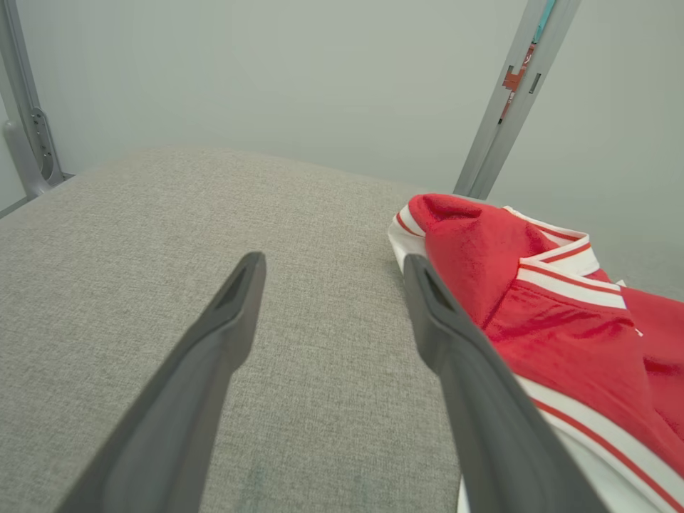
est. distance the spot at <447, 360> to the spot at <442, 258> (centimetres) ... 16.5
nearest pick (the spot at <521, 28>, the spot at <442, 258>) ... spot at <442, 258>
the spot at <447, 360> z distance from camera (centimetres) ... 7.7
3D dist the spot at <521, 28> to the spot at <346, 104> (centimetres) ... 32.4
